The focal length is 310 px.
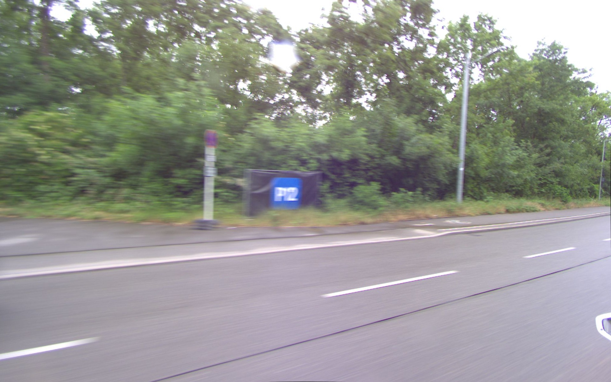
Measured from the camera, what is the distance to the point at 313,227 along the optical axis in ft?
40.1

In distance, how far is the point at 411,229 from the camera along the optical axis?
1141 cm

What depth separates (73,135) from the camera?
45.9 feet

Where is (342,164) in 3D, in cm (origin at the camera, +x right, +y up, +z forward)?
(166, 133, 1486)

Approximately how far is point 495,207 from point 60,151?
913 inches

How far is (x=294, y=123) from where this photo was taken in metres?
14.4

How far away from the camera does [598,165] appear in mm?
38104

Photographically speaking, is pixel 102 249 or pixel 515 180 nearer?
pixel 102 249

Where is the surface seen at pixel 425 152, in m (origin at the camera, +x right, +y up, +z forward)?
(5.83, 1.92, 15.46)

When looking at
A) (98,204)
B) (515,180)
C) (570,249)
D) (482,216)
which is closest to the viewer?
(570,249)

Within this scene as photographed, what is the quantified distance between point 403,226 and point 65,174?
13883mm

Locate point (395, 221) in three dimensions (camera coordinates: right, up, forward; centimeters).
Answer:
(365, -115, 1311)

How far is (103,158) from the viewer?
12463mm

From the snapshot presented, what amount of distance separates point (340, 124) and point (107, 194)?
9.98 meters

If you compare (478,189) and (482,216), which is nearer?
(482,216)

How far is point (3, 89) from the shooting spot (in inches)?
596

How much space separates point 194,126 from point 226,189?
2659mm

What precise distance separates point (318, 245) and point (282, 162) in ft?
19.4

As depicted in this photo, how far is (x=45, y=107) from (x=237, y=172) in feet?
36.9

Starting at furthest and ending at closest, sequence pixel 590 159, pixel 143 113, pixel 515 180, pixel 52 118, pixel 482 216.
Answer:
1. pixel 590 159
2. pixel 515 180
3. pixel 482 216
4. pixel 52 118
5. pixel 143 113

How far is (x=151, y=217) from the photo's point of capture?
449 inches

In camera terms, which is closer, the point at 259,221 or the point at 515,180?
the point at 259,221

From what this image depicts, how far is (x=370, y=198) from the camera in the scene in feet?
45.7
